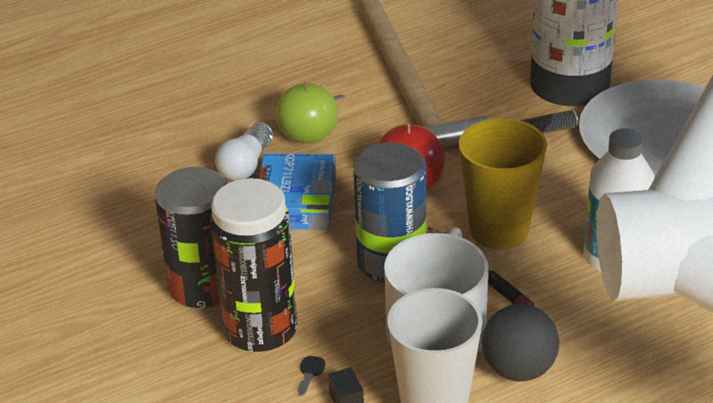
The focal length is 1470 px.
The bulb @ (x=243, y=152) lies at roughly 1.48 m from the camera.
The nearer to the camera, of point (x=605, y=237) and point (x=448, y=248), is point (x=605, y=237).
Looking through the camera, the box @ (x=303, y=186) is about 1.45 m away.
